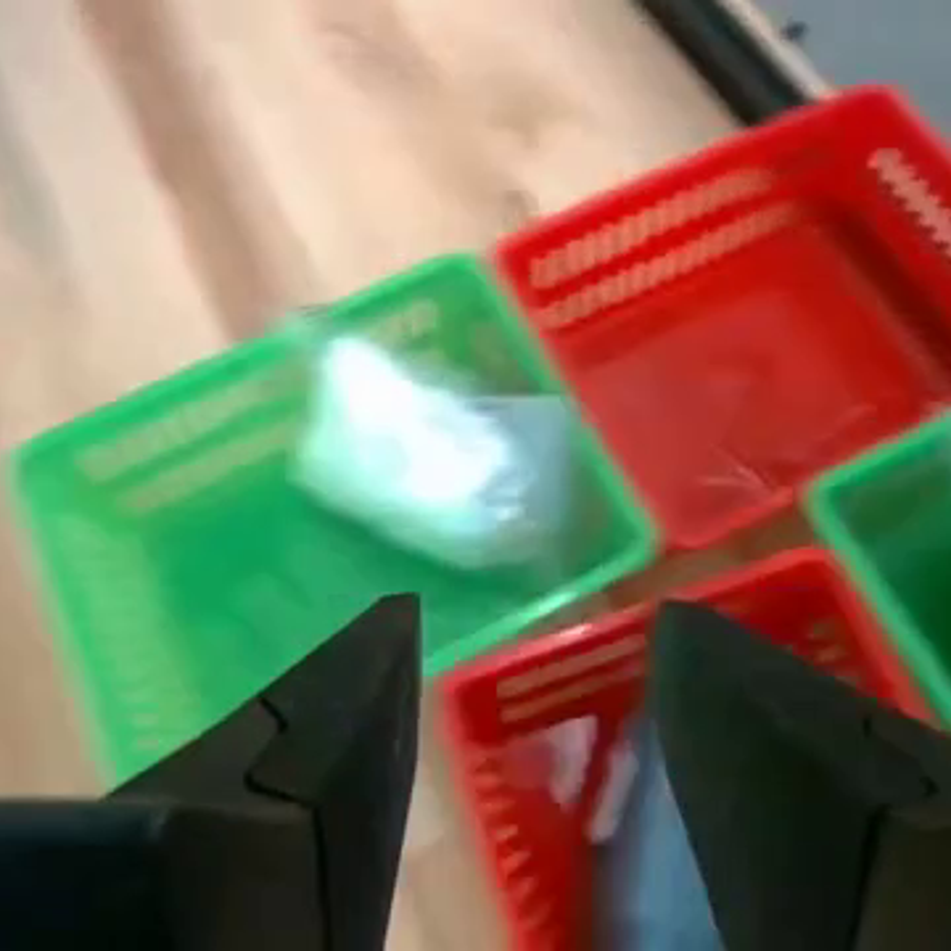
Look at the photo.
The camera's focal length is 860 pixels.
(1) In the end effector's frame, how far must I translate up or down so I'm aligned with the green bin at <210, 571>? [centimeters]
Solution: down by 7.5 cm
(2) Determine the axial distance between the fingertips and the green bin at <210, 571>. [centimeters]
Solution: 16.4 cm
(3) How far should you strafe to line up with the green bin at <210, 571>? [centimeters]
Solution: left by 9.4 cm
